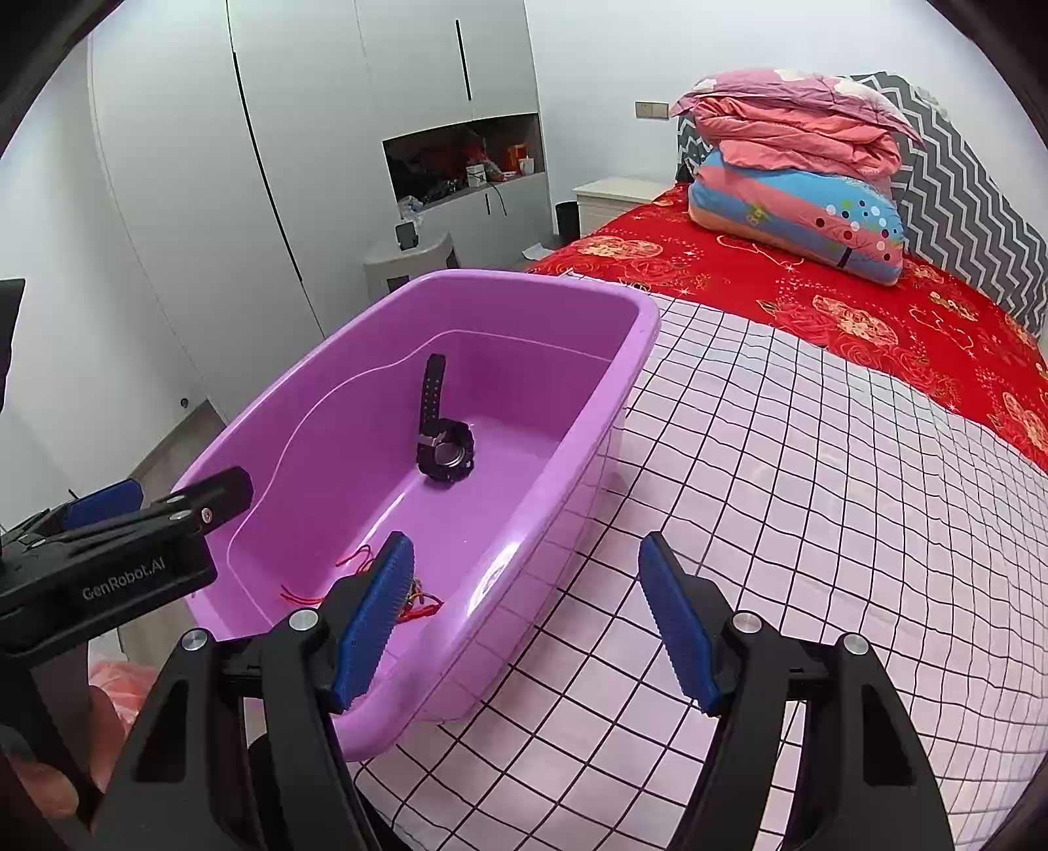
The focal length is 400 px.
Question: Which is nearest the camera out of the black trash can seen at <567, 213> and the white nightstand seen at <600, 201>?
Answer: The white nightstand.

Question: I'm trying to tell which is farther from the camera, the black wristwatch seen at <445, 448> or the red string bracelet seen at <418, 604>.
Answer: The black wristwatch.

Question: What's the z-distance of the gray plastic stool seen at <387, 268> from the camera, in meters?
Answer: Around 1.209 meters.

